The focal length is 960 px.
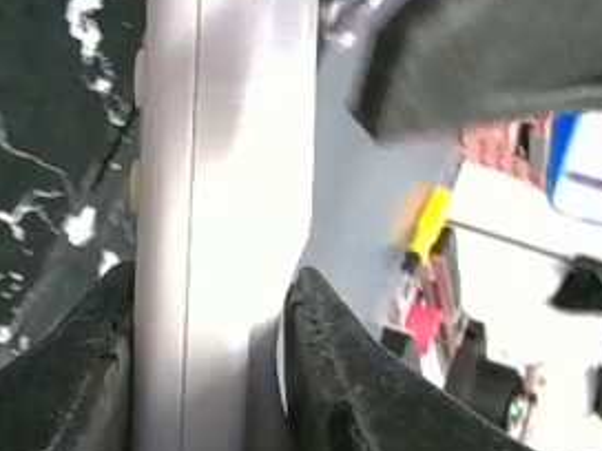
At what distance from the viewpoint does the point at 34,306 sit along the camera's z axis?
1.066ft

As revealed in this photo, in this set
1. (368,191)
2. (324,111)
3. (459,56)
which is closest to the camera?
(459,56)

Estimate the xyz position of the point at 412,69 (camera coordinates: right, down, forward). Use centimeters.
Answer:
(1.0, -1.4, 8.6)

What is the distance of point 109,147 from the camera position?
0.341 m

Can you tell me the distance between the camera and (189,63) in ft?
0.357

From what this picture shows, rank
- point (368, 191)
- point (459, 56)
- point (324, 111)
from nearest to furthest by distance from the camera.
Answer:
1. point (459, 56)
2. point (324, 111)
3. point (368, 191)

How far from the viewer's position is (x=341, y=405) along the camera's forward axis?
89mm

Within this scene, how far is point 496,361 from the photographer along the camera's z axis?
3.727 feet

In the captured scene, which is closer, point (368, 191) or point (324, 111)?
point (324, 111)

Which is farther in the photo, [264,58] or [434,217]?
[434,217]

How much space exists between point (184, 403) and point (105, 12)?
23.0cm

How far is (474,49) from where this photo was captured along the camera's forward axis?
0.089 m

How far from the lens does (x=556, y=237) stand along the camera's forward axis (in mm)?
2531

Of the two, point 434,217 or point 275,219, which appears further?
point 434,217

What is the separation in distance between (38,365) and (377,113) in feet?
0.139

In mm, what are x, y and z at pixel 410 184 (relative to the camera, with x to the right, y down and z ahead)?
(87, -34, 784)

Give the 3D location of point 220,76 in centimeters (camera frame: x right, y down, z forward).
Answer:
(-0.9, -1.7, 11.0)

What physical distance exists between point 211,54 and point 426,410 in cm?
4.7

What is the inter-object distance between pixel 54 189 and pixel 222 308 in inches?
8.65

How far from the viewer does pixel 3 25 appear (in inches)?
10.52

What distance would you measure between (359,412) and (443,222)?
801 mm

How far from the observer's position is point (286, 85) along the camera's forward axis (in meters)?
0.119

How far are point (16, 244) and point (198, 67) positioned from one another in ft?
0.698
